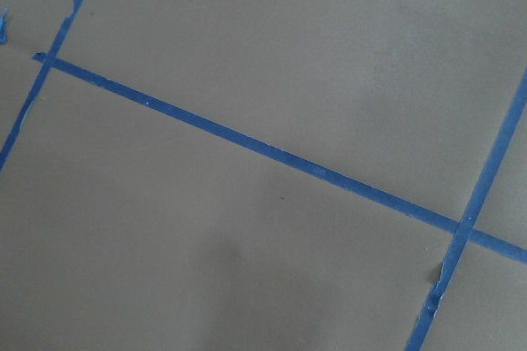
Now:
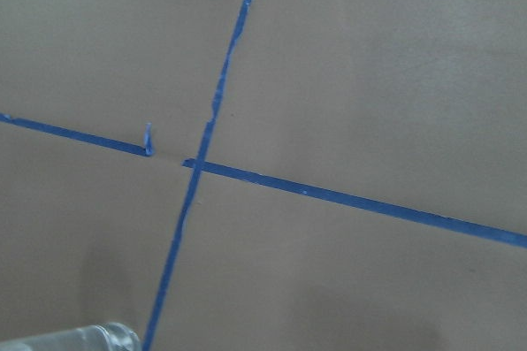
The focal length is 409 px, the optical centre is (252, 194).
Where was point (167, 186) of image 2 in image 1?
[14, 77]
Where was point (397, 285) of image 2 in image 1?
[213, 203]
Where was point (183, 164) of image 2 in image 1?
[34, 56]
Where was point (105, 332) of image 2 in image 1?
out of view
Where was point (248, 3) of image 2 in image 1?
out of view
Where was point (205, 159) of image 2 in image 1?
[56, 55]
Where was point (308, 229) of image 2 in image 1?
[142, 140]
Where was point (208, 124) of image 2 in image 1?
[66, 19]
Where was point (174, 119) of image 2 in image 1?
[33, 9]
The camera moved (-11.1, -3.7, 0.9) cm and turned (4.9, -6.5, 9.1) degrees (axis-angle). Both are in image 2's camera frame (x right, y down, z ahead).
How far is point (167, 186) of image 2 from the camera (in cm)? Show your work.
Match in image 1: (14, 77)
Lens distortion: small
Without the rotation = (14, 77) rotated by (-4.9, 6.5, -9.1) degrees = (64, 152)
Shift in x = 64 - 167 = -103 px
Pixels from centre = 64 - 252 = -188 px
Depth = (focal length × move right - pixels from centre × move ahead) / shift = (409 × (-11.1) - (-188) × 0.9) / (-103) = (-4539.9 - (-169.2)) / (-103) = -4370.7 / (-103) = 42.4 cm
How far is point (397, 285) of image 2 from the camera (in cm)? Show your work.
Match in image 1: (213, 203)
Lens distortion: small
Without the rotation = (213, 203) rotated by (-4.9, 6.5, -9.1) degrees = (264, 240)
Shift in x = 264 - 397 = -133 px
Pixels from centre = 264 - 252 = 12 px
Depth = (focal length × move right - pixels from centre × move ahead) / shift = (409 × (-11.1) - 12 × 0.9) / (-133) = (-4539.9 - 10.8) / (-133) = -4550.7 / (-133) = 34.2 cm
